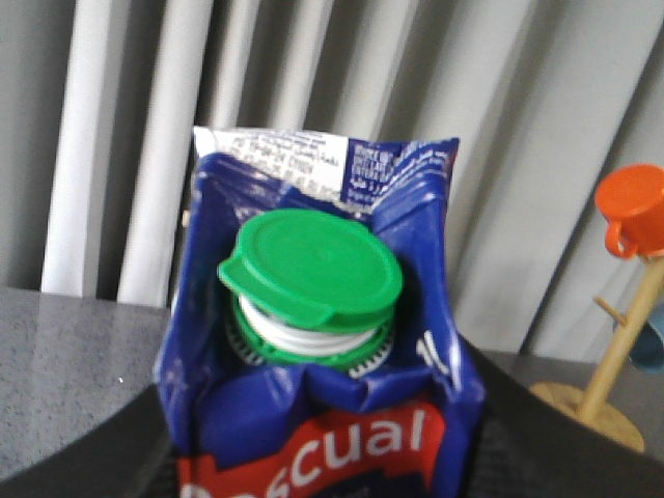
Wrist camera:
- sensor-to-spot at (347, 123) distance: 58.0 cm
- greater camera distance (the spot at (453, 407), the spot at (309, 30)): the spot at (309, 30)
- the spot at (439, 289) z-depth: 8.8 cm
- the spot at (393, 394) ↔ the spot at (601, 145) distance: 65.0 cm
